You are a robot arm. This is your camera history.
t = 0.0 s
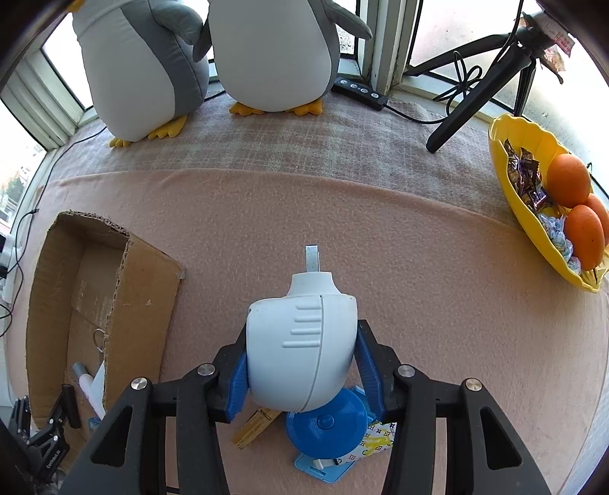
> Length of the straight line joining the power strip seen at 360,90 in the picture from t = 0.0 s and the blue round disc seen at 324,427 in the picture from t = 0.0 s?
12.5 inches
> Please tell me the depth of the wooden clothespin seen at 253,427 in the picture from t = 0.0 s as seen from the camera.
4.9 inches
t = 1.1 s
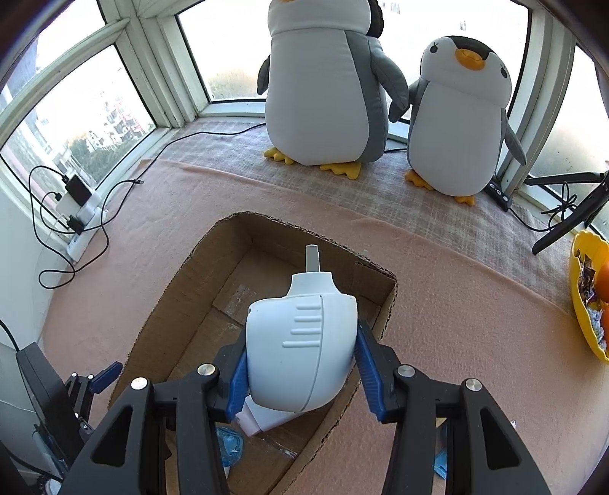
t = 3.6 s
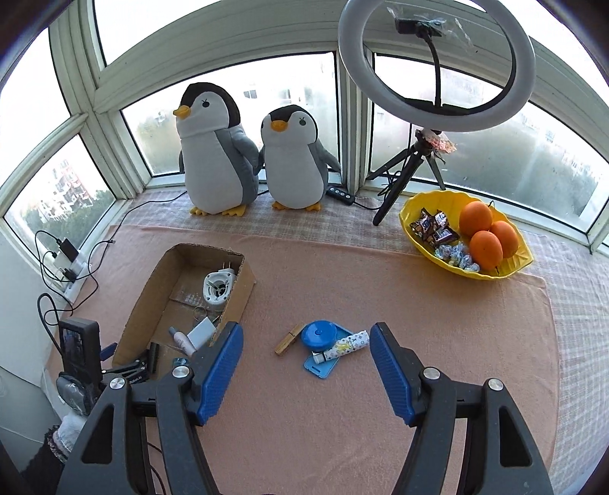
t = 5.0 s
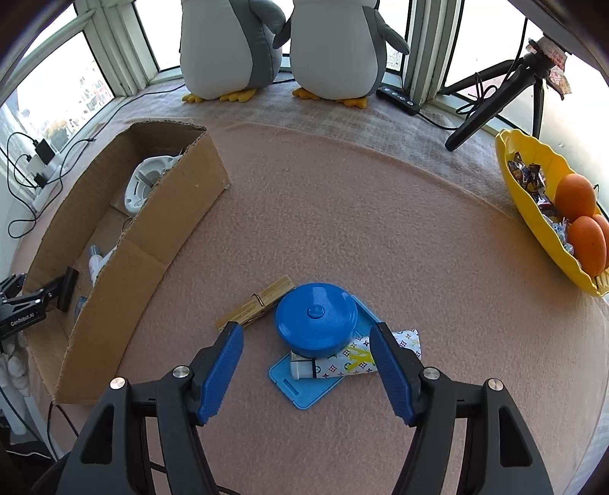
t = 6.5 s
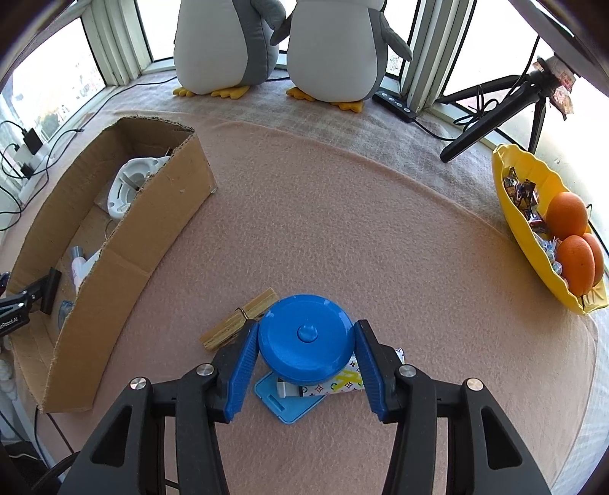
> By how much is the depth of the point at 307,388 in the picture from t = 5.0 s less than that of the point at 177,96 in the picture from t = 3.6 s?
10.8 inches
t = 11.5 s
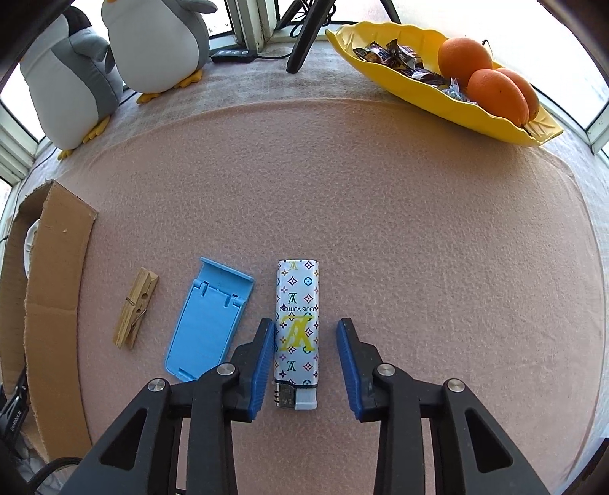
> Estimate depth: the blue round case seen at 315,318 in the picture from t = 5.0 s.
5.3 inches
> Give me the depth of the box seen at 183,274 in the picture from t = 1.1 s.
7.6 inches
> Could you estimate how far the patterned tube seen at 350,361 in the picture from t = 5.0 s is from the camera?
5.1 inches
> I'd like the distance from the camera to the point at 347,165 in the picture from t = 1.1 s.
11.9 inches
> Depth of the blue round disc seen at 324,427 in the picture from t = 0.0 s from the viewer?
4.5 inches
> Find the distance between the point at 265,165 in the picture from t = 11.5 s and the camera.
6.2 inches
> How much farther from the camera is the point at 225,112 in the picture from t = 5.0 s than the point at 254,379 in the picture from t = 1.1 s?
7.3 inches
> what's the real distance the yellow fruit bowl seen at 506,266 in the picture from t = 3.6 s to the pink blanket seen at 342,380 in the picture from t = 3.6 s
14.9 inches
